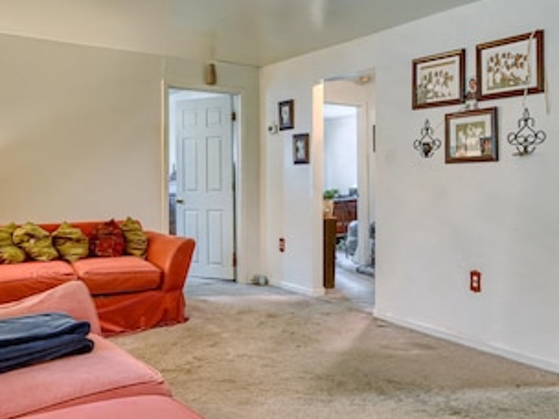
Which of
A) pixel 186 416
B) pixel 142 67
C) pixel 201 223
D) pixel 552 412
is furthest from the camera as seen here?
pixel 201 223

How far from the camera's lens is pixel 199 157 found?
608 cm

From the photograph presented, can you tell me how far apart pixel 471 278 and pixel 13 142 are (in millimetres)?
3775

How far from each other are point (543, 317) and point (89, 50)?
4243 millimetres

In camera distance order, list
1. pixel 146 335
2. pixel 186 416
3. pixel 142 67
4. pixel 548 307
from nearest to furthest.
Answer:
pixel 186 416, pixel 548 307, pixel 146 335, pixel 142 67

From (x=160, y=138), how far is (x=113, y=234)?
3.79 feet

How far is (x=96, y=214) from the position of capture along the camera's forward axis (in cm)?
503

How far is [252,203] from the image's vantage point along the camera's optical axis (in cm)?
573

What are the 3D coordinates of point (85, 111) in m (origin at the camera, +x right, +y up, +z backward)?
(-1.68, 0.88, -4.92)

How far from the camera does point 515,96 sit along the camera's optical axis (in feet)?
10.3

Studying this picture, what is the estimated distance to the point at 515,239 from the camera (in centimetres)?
317

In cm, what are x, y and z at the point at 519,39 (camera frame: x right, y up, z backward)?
(147, 104, -308)

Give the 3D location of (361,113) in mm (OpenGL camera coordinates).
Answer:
(1090, 1266, -6863)

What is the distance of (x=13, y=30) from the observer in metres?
4.48

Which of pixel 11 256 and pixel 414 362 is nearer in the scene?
pixel 414 362

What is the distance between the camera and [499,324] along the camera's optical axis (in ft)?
10.8

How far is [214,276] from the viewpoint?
236 inches

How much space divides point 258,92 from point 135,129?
1366 mm

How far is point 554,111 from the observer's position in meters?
2.92

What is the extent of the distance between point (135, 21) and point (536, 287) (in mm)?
3371

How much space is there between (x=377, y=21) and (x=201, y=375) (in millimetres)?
2704

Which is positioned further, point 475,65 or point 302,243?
point 302,243

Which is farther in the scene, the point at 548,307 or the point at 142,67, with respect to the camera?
the point at 142,67
